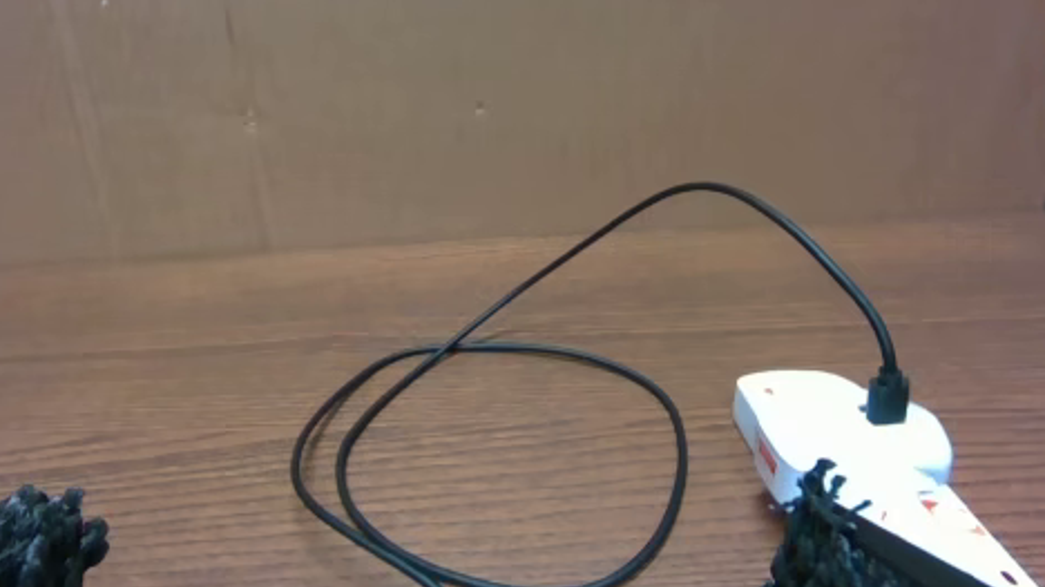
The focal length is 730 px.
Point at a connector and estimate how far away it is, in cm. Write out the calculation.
Pixel: (889, 389)
Edge pixels: (885, 423), (892, 368)
Apparent span = √((892 − 885)² + (423 − 368)²) = 55 px
Physical span ≈ 2.3 cm
Distance from the camera = focal length × physical span / apparent span = 730 × 2.3 / 55 = 30.5 cm
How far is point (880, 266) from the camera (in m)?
0.539
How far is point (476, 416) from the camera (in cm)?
41.6
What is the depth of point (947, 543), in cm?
24.6
